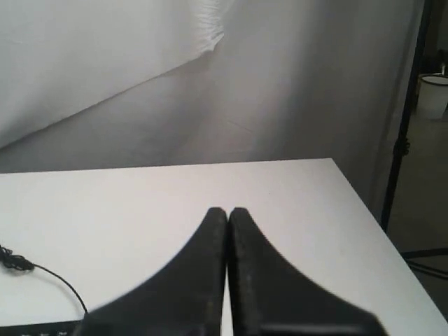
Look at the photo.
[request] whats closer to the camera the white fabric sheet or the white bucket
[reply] The white fabric sheet.
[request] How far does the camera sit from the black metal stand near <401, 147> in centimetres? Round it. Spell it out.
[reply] Ninety centimetres.
